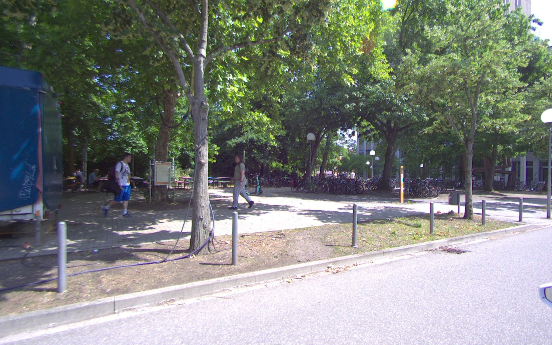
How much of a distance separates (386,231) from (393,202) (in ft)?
22.3

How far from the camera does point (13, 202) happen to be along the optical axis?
4.87 meters

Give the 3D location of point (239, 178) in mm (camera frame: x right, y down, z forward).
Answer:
(-1442, 157, 10429)

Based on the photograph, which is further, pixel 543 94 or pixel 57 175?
pixel 543 94

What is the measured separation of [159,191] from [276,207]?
467 cm

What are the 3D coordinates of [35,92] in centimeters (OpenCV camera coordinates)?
(-433, -142, 506)

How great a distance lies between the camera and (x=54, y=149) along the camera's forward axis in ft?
20.9

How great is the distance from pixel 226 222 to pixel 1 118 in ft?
15.7

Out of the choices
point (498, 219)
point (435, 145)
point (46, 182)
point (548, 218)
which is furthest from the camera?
point (435, 145)

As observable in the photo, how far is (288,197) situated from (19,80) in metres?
11.8

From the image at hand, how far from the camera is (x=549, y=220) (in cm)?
1007

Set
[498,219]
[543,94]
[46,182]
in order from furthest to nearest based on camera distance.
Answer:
[543,94]
[498,219]
[46,182]

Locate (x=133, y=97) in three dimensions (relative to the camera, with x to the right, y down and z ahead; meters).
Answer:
(-4.00, -2.04, 7.82)

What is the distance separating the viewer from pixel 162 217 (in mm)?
8292

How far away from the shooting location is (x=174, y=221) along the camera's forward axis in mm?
7647

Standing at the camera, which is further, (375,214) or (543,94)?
(543,94)

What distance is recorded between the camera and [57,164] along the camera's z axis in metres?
6.83

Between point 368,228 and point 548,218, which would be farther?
point 548,218

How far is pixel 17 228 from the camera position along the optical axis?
5791 mm

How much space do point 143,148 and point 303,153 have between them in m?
23.3

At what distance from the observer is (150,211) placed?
9228 millimetres

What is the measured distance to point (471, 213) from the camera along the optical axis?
10.3 m

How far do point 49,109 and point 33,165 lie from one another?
1687 millimetres
